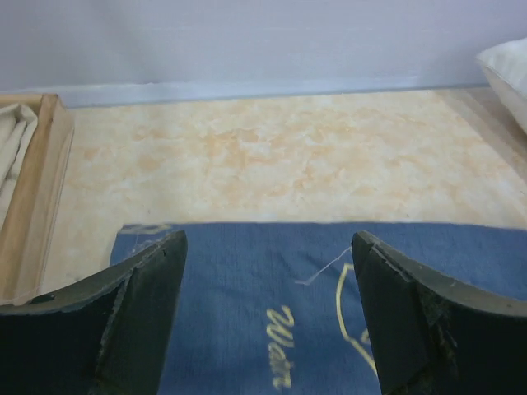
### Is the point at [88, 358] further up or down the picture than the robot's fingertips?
down

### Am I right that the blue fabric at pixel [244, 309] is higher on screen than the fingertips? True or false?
false

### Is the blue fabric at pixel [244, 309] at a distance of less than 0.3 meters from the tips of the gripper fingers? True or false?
true

